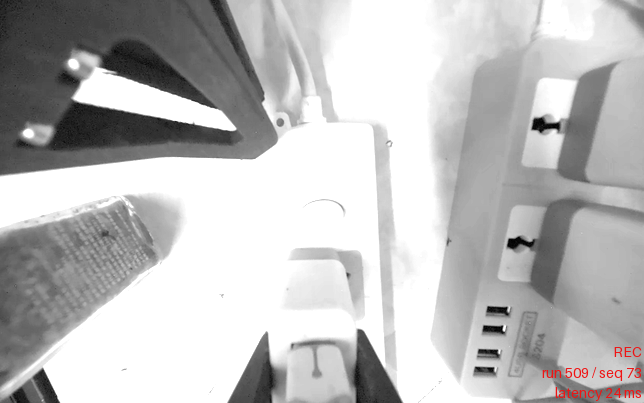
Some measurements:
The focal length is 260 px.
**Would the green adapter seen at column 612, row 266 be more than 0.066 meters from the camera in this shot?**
yes

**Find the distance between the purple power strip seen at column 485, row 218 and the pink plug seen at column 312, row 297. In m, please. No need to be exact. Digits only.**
0.09

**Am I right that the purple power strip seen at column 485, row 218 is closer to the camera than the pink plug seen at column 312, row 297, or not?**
no

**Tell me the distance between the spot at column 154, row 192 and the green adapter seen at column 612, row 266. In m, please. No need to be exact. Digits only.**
0.20

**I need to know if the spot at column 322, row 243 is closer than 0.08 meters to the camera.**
no

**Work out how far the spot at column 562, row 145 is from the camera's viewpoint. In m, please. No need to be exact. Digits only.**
0.11

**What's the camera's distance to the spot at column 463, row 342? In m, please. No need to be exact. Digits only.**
0.13

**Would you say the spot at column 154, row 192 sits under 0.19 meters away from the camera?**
yes

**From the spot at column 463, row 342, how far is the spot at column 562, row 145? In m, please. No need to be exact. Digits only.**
0.10

